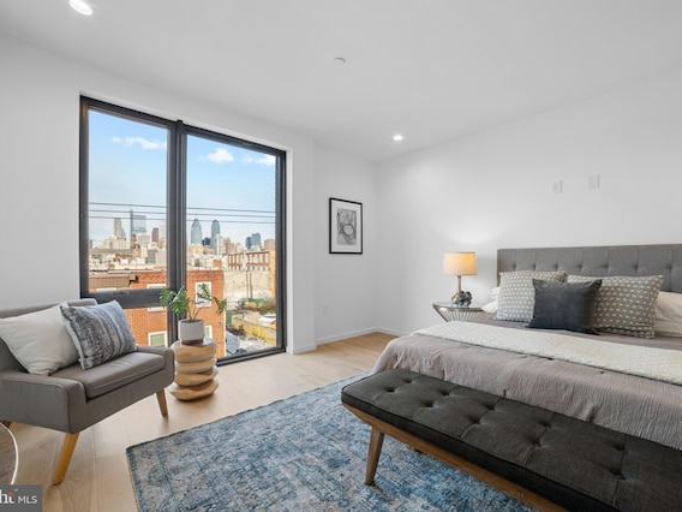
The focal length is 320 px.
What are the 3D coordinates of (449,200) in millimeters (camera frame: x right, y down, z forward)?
(1401, -718, 4141)

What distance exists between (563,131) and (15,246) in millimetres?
4705

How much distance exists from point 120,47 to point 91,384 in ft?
7.43

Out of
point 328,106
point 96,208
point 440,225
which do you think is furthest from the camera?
point 440,225

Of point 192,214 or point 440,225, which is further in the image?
point 440,225

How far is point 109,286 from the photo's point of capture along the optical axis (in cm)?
276

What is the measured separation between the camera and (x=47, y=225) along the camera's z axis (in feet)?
7.67

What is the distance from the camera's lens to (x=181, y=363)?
100 inches

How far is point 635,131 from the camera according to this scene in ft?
9.21

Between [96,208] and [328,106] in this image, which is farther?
[328,106]

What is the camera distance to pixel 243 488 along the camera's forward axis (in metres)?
1.60

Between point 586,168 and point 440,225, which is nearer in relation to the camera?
point 586,168

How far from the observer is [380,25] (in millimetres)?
2115

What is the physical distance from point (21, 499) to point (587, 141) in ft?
13.7

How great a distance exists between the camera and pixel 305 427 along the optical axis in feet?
7.07

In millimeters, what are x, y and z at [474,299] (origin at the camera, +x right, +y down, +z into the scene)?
(1610, 527, 3862)

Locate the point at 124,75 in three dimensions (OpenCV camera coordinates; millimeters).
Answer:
(-1784, -1488, 2673)

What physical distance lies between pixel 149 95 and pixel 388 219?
10.7 ft

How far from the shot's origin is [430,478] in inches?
64.8

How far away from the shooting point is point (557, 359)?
169 cm

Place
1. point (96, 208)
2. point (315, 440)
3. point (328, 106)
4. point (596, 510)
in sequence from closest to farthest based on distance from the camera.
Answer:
point (596, 510), point (315, 440), point (96, 208), point (328, 106)

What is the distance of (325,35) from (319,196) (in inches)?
88.4

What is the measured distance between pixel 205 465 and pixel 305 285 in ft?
7.64
